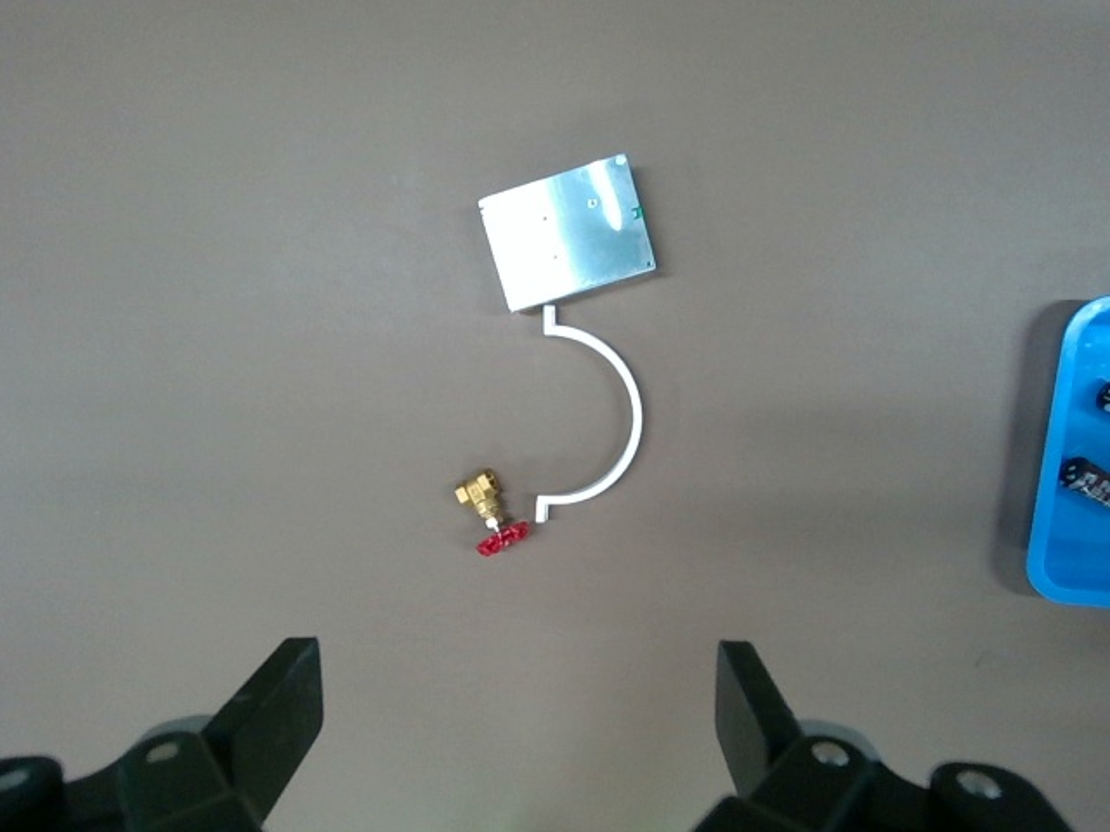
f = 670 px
With the gripper opened to 290 mm, will the silver plate near (568, 233) fit between the fingers?
a. No b. Yes
b
Looking at this photo, what's the depth of the silver plate near (568, 233)?
a. 569 mm b. 864 mm c. 1994 mm d. 1313 mm
a
Please compute the straight-line distance between the white curved strip near (552, 328) and the silver plate near (568, 233).
a. 43 mm b. 83 mm
b
